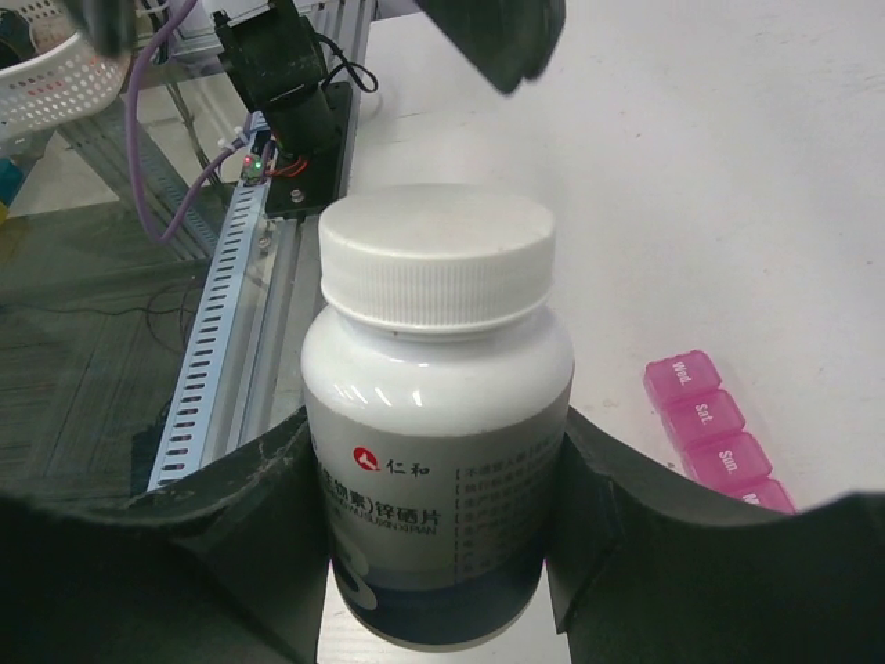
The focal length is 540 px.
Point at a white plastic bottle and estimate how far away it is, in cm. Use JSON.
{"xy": [437, 360], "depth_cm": 8.1}
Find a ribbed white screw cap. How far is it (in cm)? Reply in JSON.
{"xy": [432, 259], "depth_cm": 7.3}
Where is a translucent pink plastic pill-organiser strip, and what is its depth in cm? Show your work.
Pixel: (723, 457)
Edges: (683, 460), (744, 425)
Size in the image = √((744 − 683)² + (460 − 425)²) = 70 px
Real size ≈ 4.1 cm
Distance = focal length × real size / size in the image = 540 × 4.1 / 70 = 31.6 cm
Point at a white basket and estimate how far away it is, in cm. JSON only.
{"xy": [62, 86], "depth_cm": 64.2}
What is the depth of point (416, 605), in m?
0.101
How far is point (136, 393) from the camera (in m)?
1.298
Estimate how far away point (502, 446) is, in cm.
8.6
